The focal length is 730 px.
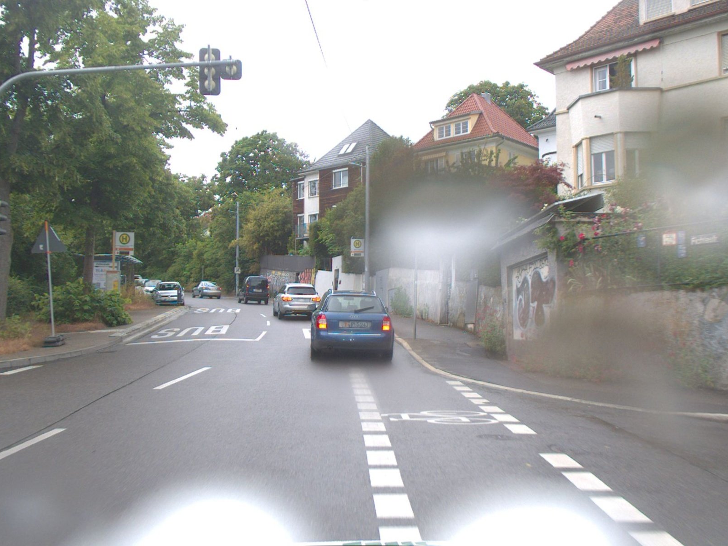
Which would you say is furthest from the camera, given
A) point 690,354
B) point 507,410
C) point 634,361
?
point 634,361

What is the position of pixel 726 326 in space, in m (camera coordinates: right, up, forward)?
(5.29, -0.74, 10.74)

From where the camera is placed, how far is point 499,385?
455 inches

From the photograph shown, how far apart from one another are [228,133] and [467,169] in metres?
24.3

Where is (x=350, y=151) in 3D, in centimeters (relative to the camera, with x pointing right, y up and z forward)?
(-119, 1004, 6367)

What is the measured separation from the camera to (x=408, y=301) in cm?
3161

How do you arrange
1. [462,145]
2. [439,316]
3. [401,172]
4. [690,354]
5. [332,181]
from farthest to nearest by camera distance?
[332,181] > [462,145] > [401,172] > [439,316] > [690,354]

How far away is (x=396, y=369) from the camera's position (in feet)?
45.9

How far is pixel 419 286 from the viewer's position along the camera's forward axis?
30546 mm

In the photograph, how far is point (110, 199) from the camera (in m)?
26.2

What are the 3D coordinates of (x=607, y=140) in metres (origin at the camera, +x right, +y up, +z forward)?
(9.26, 4.79, 27.89)

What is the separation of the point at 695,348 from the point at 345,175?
55.1 metres

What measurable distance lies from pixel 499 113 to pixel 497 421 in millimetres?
53132

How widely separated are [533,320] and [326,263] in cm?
3745

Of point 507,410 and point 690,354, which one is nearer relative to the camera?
point 507,410

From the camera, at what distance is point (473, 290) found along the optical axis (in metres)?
22.5

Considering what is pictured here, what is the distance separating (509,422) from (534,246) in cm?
824

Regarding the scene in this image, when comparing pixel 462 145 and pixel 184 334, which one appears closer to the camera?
pixel 184 334

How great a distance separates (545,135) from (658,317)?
39.3 m

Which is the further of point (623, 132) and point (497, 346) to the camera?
point (623, 132)

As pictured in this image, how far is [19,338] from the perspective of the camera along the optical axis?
1788 centimetres

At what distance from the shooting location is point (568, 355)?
12530 millimetres

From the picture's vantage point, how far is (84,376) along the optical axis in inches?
477
